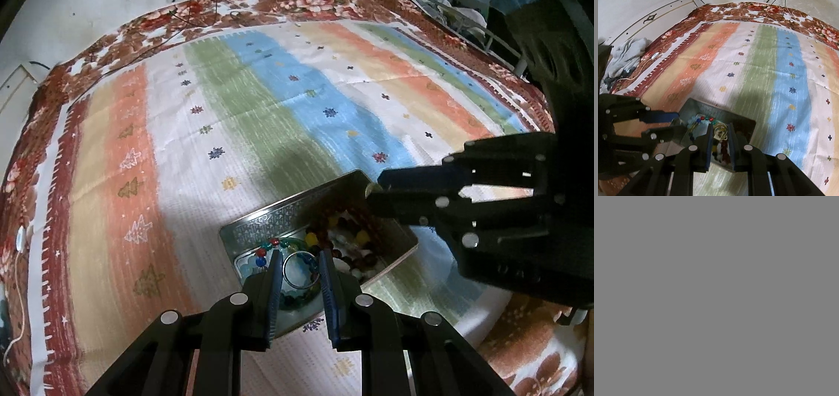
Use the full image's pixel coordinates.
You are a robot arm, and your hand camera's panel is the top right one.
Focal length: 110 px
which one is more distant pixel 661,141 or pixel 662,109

pixel 662,109

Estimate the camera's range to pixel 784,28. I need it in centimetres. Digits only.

47.6

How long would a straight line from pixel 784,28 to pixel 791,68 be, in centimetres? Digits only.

40.1

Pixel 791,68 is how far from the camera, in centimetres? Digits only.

30.1

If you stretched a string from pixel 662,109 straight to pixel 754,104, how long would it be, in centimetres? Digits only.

25.8

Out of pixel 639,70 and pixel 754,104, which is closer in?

pixel 754,104

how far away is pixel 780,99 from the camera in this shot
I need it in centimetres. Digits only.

25.2

